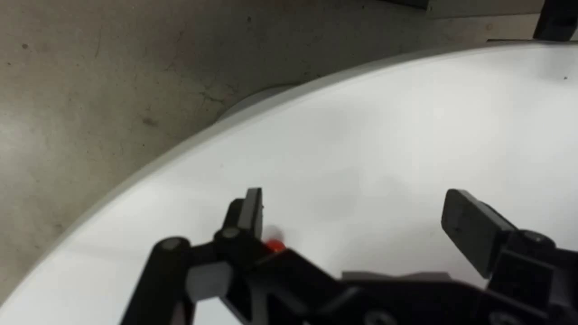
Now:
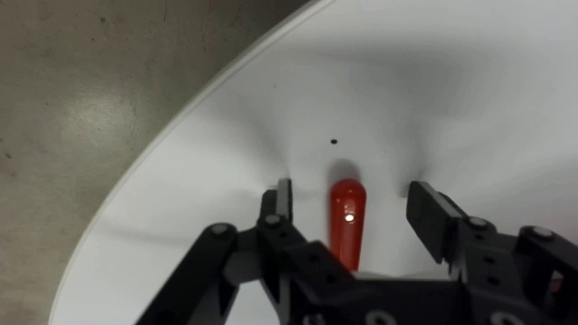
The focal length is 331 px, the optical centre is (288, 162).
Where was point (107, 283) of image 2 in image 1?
out of view
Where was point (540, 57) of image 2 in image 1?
[399, 166]
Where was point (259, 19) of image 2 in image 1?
[195, 68]
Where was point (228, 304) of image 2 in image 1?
on the gripper
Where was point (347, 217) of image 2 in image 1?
hidden
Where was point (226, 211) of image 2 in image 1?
hidden
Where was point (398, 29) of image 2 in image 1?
[314, 143]
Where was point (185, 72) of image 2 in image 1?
[111, 108]
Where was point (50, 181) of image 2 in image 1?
out of view
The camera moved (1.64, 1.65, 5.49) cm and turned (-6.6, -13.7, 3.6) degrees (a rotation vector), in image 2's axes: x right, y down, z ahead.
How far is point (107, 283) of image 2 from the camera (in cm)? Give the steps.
In image 1: out of view, so can't triangulate
Depth ≈ 19.5 cm
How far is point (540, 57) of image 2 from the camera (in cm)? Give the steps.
In image 1: (399, 166)
Lens distortion: small
Corrected for the turn = (399, 166) rotated by (6.6, 13.7, -3.6) degrees = (497, 115)
Shift in y = 115 - 57 = 58 px
Pixels from centre = 115 - 162 = -47 px
Depth = (focal length × move down - pixels from centre × move ahead) / shift = (331 × 1.65 - (-47) × 5.49) / 58 = (546.15 - (-258.03)) / 58 = 804.18 / 58 = 13.9 cm
